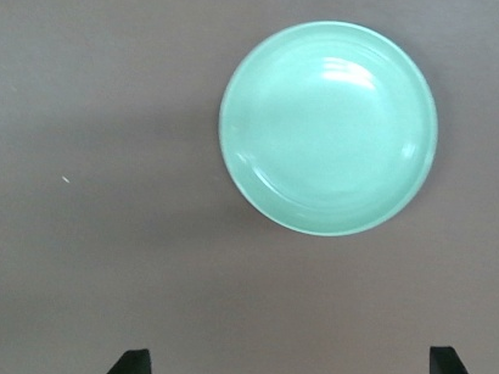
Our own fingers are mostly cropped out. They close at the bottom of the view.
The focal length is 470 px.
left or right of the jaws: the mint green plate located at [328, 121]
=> right
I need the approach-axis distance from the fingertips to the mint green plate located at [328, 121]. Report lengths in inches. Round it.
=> 12
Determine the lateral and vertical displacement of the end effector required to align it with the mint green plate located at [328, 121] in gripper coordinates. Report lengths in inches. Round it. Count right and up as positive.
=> [1, 3]
